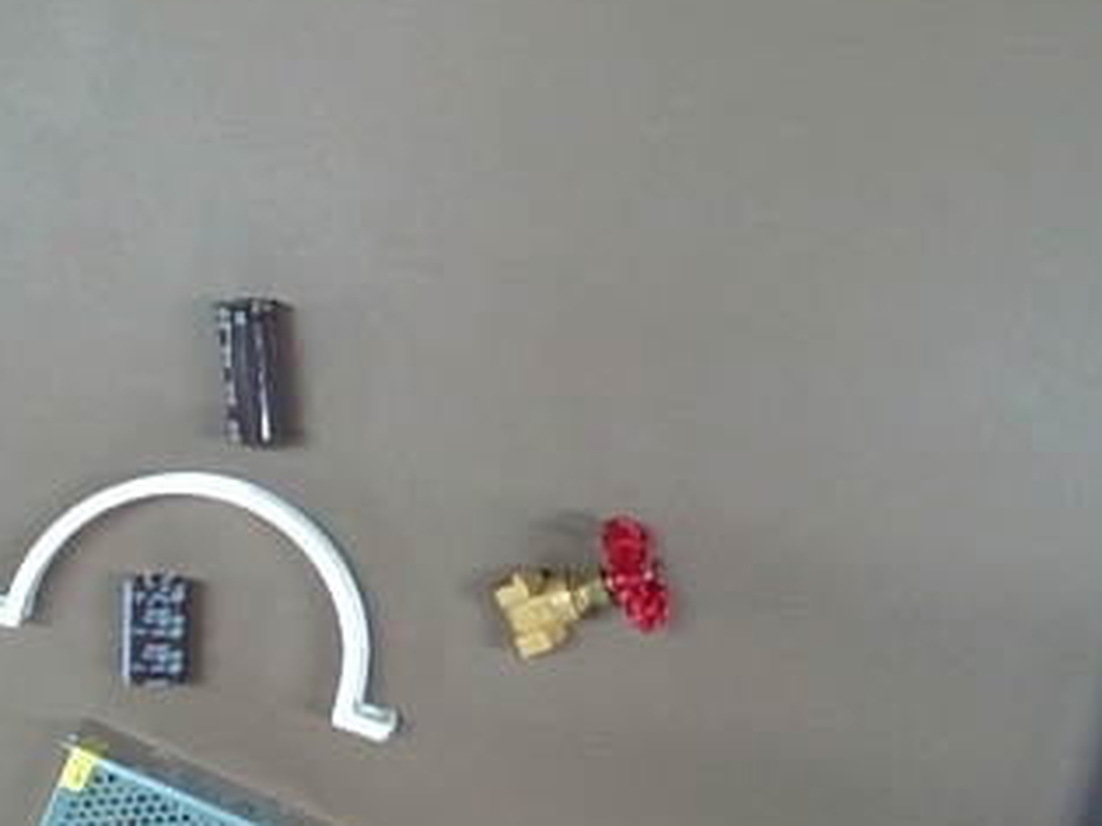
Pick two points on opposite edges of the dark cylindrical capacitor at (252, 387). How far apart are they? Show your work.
True size ≈ 6.3 cm
Endpoints: (249, 298), (255, 445)
Size in the image = sqrt((255 - 249)^2 + (445 - 298)^2) = 147 px
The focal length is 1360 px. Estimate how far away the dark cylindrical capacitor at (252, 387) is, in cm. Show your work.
Depth = focal length * true size / size in the image = 1360 * 6.3 / 147 = 58.3 cm
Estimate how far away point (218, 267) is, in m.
0.603
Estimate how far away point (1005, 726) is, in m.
0.637
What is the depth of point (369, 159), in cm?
59.7
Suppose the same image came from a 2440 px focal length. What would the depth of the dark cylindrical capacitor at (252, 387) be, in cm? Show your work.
Depth = focal length * true size / size in the image = 2440 * 6.3 / 147 = 104.6 cm
